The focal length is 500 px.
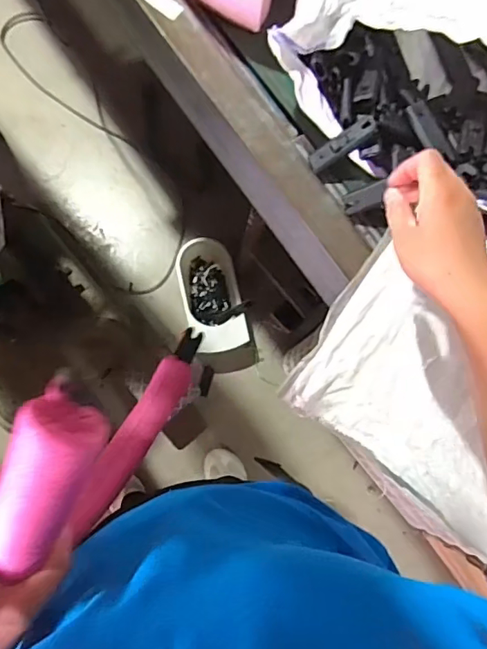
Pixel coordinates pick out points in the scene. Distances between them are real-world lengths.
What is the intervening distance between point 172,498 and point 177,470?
951 mm

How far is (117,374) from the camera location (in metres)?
1.339

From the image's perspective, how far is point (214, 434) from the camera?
1.329 meters

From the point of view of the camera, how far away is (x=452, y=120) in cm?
59.2

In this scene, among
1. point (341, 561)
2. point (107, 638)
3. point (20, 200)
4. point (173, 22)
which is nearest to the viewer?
point (107, 638)

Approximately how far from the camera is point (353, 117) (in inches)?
23.02

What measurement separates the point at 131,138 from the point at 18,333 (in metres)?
0.635

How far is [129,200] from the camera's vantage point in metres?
1.428

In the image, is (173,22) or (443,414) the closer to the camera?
(443,414)

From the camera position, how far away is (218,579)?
0.250 m

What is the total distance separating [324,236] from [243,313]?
2.496 ft

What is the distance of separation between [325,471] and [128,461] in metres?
0.804

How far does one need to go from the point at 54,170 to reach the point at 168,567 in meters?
1.331

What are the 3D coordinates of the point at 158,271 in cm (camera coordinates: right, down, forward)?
(-22.9, -13.9, 135.6)

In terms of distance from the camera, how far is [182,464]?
1.304 m

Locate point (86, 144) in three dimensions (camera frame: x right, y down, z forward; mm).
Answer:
(-436, -494, 1420)

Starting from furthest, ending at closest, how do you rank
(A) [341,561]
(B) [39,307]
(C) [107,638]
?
(B) [39,307]
(A) [341,561]
(C) [107,638]

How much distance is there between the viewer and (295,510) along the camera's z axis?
38.6 centimetres

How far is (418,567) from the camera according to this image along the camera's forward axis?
4.300 feet

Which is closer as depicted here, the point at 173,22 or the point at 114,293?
the point at 173,22

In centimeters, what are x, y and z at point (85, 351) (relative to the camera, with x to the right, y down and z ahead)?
(-41.0, 7.2, 129.8)

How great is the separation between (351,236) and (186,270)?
33.61 inches

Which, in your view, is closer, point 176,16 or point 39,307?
point 176,16
